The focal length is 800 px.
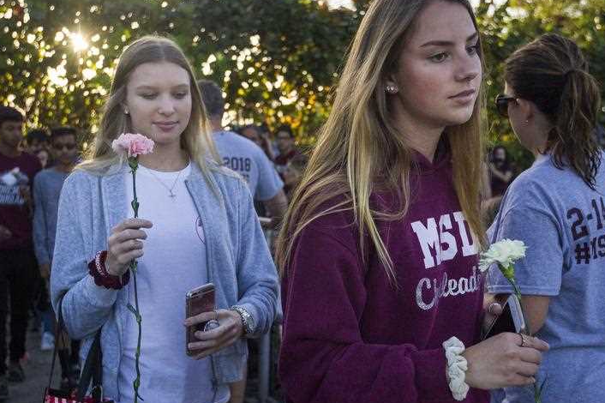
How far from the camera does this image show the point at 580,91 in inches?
99.6

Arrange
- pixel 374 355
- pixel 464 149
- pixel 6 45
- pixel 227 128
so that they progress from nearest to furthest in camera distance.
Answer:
pixel 374 355 → pixel 464 149 → pixel 6 45 → pixel 227 128

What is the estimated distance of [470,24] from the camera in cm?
191

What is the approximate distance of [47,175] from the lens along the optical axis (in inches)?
246

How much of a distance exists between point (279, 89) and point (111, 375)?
6683mm

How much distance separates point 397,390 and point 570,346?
0.98 m

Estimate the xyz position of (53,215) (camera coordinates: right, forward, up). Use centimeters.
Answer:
(-190, 615, -11)

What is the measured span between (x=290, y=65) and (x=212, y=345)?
21.5 ft

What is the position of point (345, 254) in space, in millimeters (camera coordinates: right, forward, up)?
(91, 1676, -110)

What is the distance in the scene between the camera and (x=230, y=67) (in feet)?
25.9

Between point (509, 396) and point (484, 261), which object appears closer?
point (484, 261)

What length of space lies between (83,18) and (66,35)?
0.78ft

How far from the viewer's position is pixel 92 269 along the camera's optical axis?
2463 millimetres

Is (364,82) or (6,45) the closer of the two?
(364,82)

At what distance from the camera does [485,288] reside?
246cm

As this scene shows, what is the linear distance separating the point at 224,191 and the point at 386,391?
55.1 inches

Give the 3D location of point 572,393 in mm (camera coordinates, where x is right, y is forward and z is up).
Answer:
(811, 2391, -577)

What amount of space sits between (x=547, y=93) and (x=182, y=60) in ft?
4.22

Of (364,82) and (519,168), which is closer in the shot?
(364,82)

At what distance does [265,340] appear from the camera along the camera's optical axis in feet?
18.6

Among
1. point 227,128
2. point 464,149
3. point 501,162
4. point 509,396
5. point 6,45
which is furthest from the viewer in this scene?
point 501,162

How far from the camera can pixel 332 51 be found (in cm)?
874

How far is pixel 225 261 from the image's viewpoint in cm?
274
